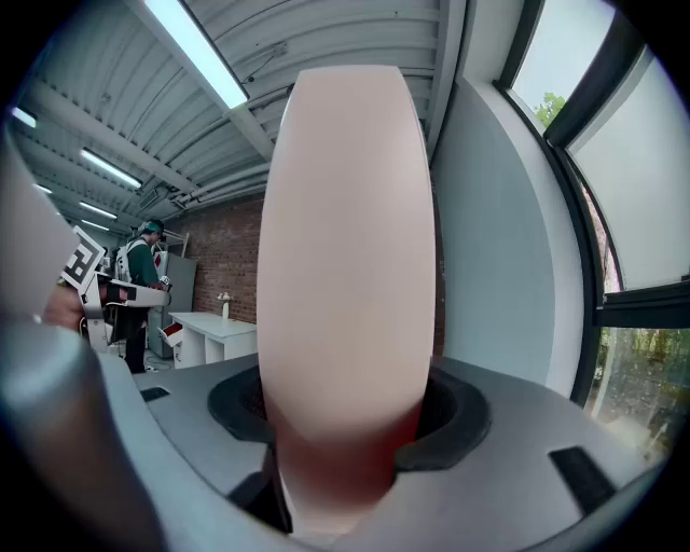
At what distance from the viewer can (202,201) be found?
2.055 m

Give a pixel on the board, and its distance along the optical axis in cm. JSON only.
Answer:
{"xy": [348, 259], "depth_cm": 6.2}

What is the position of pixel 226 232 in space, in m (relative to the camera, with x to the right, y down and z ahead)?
(-1.784, -0.596, 2.089)

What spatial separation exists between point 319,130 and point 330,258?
0.072 metres

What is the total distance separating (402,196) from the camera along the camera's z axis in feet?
0.214

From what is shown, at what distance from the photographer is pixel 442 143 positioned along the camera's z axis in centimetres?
122.1

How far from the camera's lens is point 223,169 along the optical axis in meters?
1.968

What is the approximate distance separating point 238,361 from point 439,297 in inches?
66.16

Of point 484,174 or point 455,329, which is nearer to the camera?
point 484,174

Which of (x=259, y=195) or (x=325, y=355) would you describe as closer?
(x=325, y=355)

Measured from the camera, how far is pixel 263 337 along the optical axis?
6.2 centimetres

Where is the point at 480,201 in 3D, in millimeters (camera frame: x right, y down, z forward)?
(872, -463, 834)

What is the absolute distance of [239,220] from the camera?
2.069 meters

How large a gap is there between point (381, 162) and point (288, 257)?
0.061 meters

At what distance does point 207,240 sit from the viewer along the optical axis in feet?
7.092

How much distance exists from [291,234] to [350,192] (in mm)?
31

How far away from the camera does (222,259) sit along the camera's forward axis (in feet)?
6.638

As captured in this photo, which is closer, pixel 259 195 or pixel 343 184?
pixel 343 184
